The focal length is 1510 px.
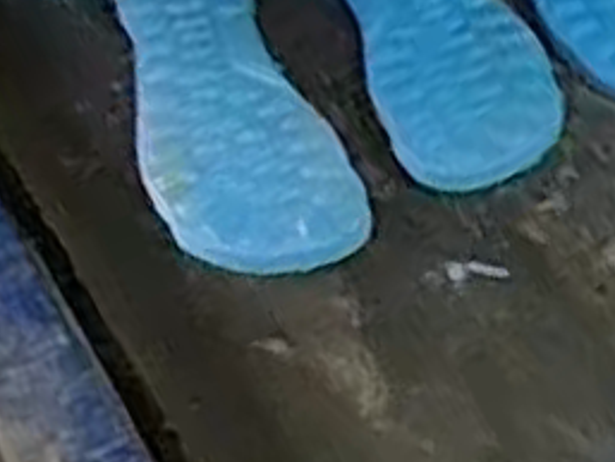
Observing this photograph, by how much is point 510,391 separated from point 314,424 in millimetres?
70

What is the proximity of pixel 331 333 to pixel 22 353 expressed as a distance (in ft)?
0.378

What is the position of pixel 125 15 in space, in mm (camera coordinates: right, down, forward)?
(-87, -104, 736)

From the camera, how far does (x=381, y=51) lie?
69.1cm

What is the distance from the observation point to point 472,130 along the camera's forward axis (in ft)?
2.078

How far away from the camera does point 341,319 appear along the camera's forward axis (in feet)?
1.838

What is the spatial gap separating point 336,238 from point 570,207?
9.5cm

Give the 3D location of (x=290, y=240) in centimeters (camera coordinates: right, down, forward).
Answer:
(-0.6, 0.4, 59.7)

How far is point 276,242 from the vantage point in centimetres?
59.7

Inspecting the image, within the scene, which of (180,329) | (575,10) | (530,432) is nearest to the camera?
(530,432)

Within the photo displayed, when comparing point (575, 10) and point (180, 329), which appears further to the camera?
point (575, 10)

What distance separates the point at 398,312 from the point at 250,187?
94 millimetres

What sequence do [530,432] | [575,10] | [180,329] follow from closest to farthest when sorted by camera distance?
1. [530,432]
2. [180,329]
3. [575,10]

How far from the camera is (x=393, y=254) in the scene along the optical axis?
586 mm

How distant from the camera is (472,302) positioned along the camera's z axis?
1.846 ft

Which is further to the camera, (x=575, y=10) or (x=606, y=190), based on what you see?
(x=575, y=10)

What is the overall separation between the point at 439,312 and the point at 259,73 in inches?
6.98

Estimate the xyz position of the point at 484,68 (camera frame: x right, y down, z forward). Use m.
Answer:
(0.079, -0.073, 0.667)

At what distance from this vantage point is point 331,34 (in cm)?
70.9

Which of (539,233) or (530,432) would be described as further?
(539,233)

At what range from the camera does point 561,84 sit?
656 millimetres

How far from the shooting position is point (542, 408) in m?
0.521

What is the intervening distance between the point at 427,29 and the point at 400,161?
0.317ft
